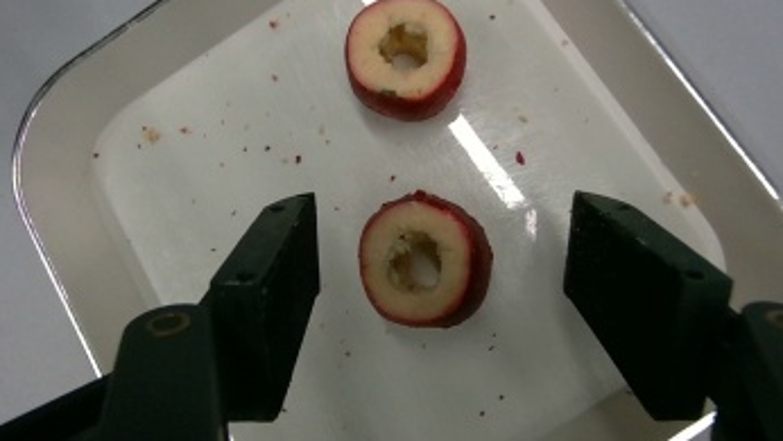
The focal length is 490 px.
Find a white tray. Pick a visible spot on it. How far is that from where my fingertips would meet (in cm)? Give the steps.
Where the fingertips would meet: at (438, 231), depth ~ 11.2 cm
White tray: at (202, 120), depth ~ 13.7 cm
Forward = object depth - fingertip depth = 13.7 - 11.2 = 2.5 cm
Right of the fingertips ~ -6.4 cm
Down from the fingertips ~ -2.9 cm
Total distance = sqrt(forward**2 + right**2 + down**2) = sqrt(2.5**2 + (-6.4)**2 + (-2.9)**2) = 7.5 cm
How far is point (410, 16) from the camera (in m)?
0.114
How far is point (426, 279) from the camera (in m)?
0.109
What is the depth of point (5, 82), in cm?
15.1
